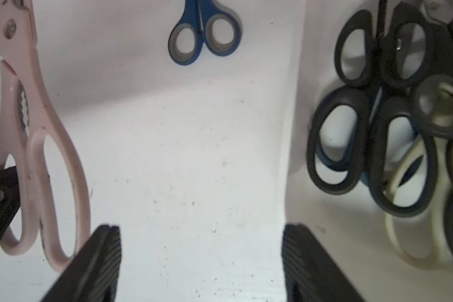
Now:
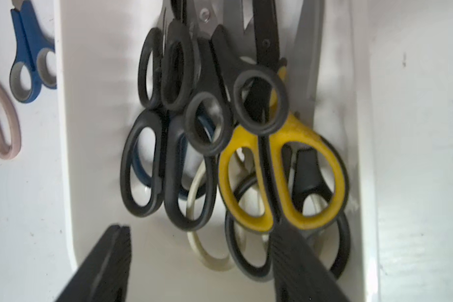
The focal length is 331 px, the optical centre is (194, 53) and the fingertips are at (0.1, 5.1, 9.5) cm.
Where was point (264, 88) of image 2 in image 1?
out of view
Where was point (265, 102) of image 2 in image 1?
out of view
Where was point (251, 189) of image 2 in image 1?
out of view
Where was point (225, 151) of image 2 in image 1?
out of view
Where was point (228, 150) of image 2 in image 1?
out of view
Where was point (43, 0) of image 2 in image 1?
out of view
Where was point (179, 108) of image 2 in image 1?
[406, 86]
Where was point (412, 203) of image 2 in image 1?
out of view
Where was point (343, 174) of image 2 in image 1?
out of view
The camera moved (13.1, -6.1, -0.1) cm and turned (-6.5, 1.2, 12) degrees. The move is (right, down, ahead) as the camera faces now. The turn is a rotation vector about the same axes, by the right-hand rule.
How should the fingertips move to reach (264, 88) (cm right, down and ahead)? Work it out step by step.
In image 1: out of view, so can't triangulate
Depth ≈ 18.8 cm
Right of the camera ≈ 4.0 cm
Down from the camera ≈ 1.8 cm
Offset = (right, down, depth) - fingertips = (4.0, 1.8, 18.8) - (0.1, 5.1, 9.5) = (3.9, -3.3, 9.3) cm
Would the fingertips close on that exact spot? no
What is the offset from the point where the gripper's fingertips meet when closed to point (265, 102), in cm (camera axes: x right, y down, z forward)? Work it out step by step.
In image 1: out of view, so can't triangulate
Depth ≈ 18.6 cm
Right of the camera ≈ 4.0 cm
Down from the camera ≈ 2.6 cm
Offset = (right, down, depth) - fingertips = (4.0, 2.6, 18.6) - (0.1, 5.1, 9.5) = (3.9, -2.5, 9.1) cm
Would the fingertips close on that exact spot? no
